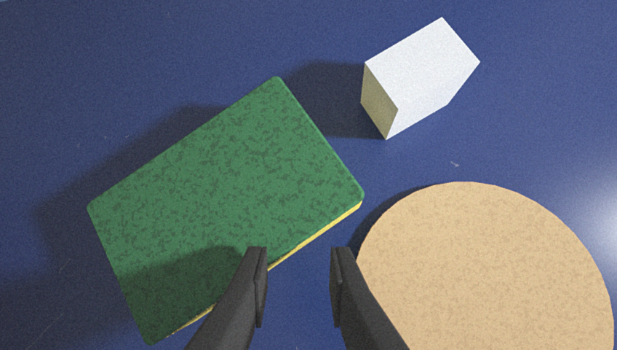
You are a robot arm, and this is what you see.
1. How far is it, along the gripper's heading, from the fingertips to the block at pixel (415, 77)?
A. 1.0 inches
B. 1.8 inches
A
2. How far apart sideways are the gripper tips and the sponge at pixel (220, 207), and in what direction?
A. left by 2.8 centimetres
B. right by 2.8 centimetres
A
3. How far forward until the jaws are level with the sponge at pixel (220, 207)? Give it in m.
0.015 metres
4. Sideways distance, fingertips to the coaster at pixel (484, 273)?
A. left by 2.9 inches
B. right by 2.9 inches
B
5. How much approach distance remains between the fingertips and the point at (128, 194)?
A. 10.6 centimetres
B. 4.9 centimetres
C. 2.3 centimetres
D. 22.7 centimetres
C
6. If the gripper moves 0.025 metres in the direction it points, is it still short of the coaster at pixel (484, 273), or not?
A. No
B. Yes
A
